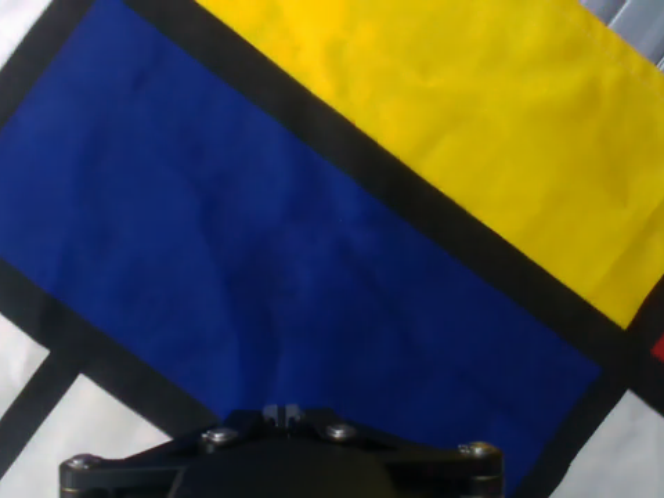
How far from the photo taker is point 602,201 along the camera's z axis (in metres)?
0.38

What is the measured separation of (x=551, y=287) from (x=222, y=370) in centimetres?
20.0

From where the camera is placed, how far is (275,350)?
36.3 cm

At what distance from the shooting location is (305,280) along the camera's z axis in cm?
36.5

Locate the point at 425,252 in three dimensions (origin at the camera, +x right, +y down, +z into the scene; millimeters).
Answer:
(55, 2, 371)

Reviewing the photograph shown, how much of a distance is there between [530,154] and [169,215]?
21.4 centimetres

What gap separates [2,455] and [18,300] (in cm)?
8.8

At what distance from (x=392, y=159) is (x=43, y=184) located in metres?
0.20

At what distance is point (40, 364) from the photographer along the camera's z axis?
348mm

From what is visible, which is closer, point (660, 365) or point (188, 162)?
point (188, 162)

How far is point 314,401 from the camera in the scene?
1.203ft

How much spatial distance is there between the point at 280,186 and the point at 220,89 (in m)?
0.07

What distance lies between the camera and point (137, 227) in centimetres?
35.3

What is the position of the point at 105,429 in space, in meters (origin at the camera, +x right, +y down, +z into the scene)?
(-0.129, 0.103, 0.352)

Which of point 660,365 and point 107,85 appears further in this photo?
point 660,365

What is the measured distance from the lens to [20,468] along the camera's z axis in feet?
1.14

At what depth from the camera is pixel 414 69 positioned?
36.9cm

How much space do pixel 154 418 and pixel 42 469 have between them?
69 millimetres

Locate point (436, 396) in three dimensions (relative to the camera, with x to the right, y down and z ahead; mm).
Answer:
(61, 87, 374)

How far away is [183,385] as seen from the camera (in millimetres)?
357
